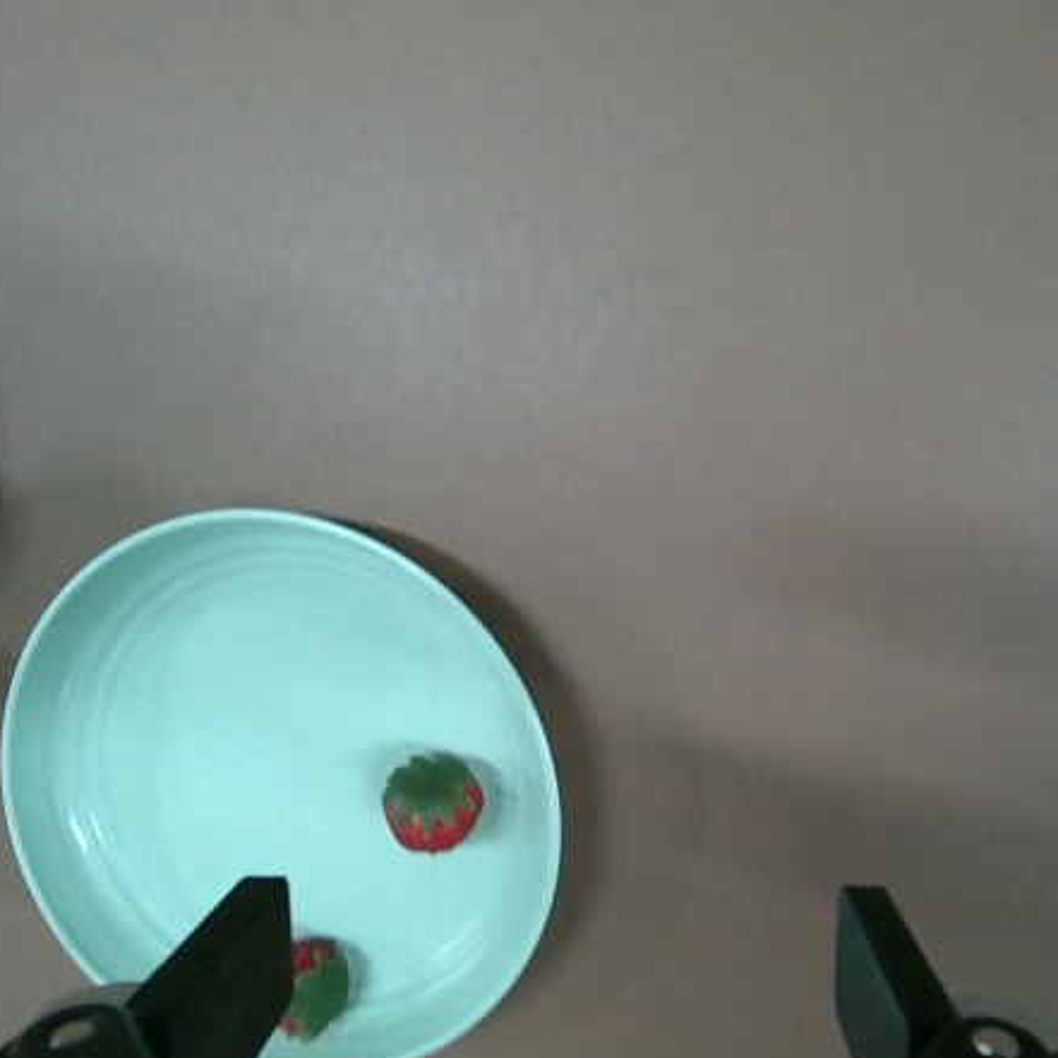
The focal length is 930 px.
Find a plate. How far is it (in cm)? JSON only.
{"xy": [224, 684], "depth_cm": 32.8}
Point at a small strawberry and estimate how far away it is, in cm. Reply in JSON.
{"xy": [320, 972], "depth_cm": 32.0}
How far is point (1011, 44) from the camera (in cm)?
26.4
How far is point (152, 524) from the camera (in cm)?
32.6
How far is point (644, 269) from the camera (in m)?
0.289
